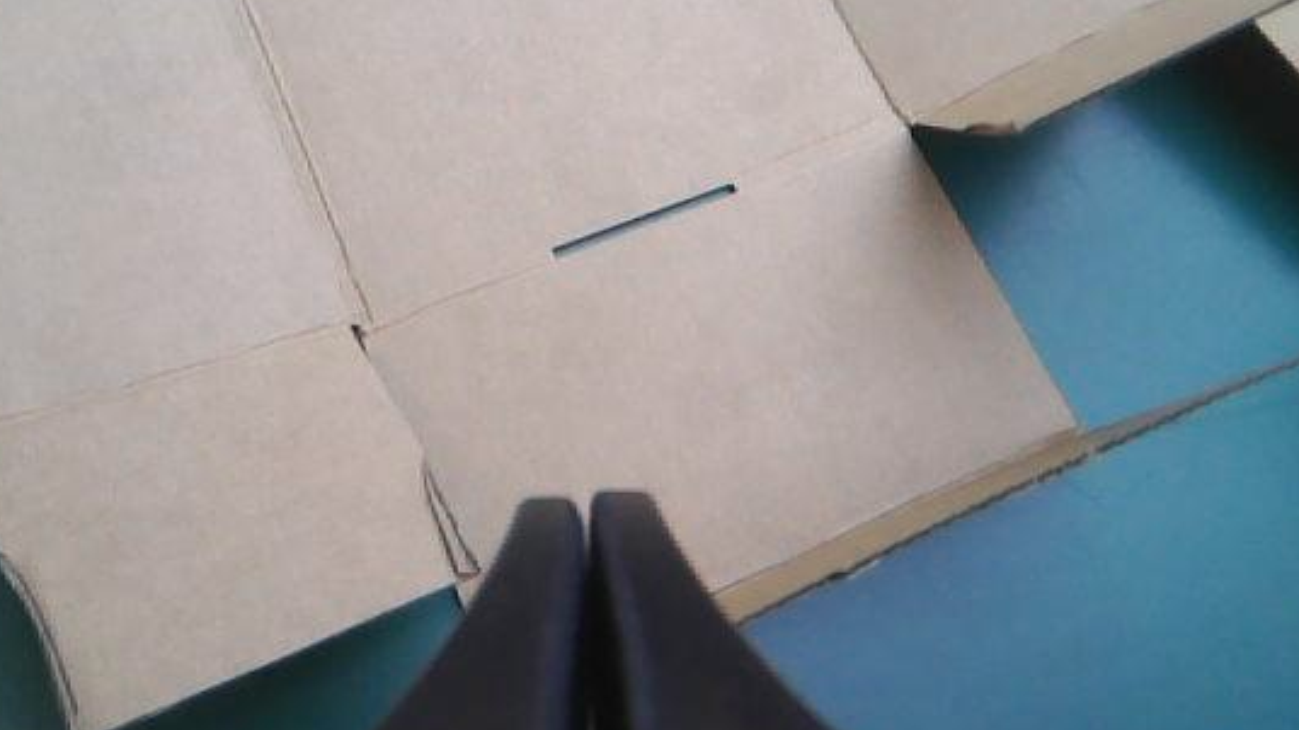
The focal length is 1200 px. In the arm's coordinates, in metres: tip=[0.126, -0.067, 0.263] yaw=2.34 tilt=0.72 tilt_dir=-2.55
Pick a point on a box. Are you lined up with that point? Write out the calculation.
Box: pixel (512, 15)
Going straight down, the gripper lands at: (467, 654)
Gap right in the image ≈ 0.011 m
Gap up in the image ≈ 0.178 m
Image right, in the arm's axes = (cos(yaw), sin(yaw)) = (cos(2.34), sin(2.34)) = (-0.696, 0.718)
Image up, in the arm's axes = (-sin(yaw), cos(yaw)) = (-0.718, -0.696)
Move = gap right · image right + gap up · image up = 0.011 · (-0.696, 0.718) + 0.178 · (-0.718, -0.696) = (-0.135, -0.116) m
Goal = tip + move = (0.126, -0.067) + (-0.135, -0.116) = (-0.009, -0.183) m
Distance to move = √((-0.135)² + (-0.116)²) = 0.178 m
Lined up (within 0.02 m)? 0.178 ≥ 0.02, so no
